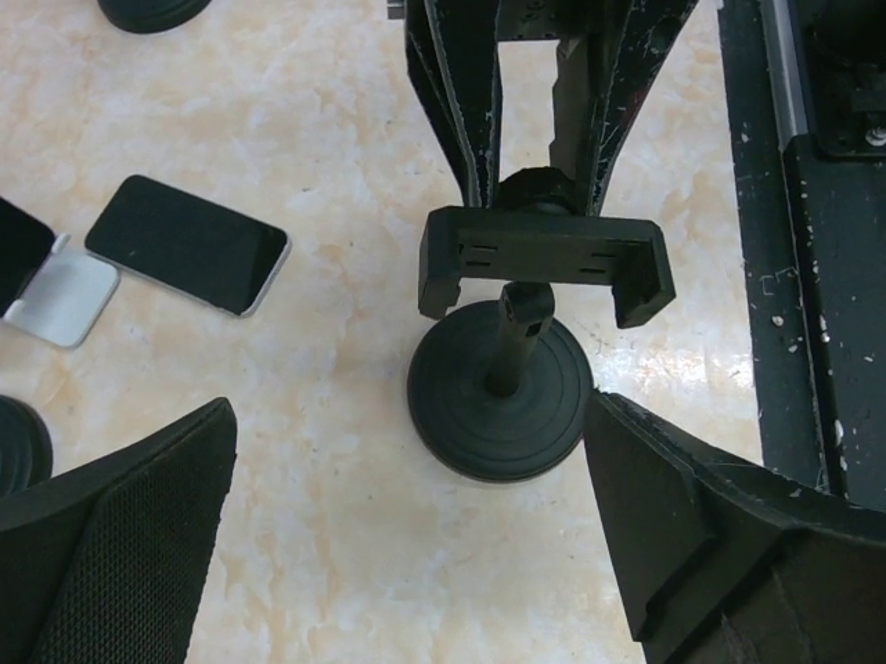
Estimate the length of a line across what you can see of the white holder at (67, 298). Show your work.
Physical size ~ 6.8 cm
Edges: (37, 337), (89, 256)
Size in pixels = sqrt((89 - 37)**2 + (337 - 256)**2) = 96 px
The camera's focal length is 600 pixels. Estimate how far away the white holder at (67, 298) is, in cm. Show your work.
Depth = focal length * physical size / size in pixels = 600 * 6.8 / 96 = 42.5 cm
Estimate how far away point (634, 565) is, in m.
0.118
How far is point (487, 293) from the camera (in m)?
0.399
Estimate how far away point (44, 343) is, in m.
0.421
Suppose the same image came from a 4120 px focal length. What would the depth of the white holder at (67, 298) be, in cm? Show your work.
Depth = focal length * physical size / size in pixels = 4120 * 6.8 / 96 = 291.8 cm
